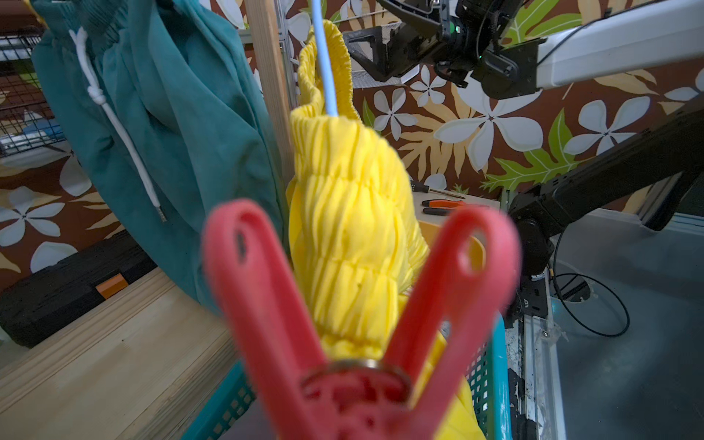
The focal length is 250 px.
> Figure out the depth difference between the surface at [133, 207] and the closer red clothespin at [356, 412]
Tell me briefly.
Around 27.8 cm deeper.
> Figure out the depth difference between the surface at [192, 340] and the closer surface at [186, 64]
Tell me briefly.
Around 23.5 cm deeper.
> Figure out the depth difference between the surface at [84, 254] and the closer surface at [118, 300]
Tell me briefly.
Around 6.5 cm deeper.
> Figure out the depth difference between the surface at [576, 409] and the closer surface at [205, 407]
Tell me briefly.
Around 7.2 cm deeper.
> What's the straight distance from the surface at [576, 409] over to the red clothespin at [356, 412]? Tell me briefly.
Roughly 41.1 cm.
> Estimate the true distance between the surface at [84, 254] and the surface at [133, 207]. Answer in a sentence.
They're about 26.9 cm apart.
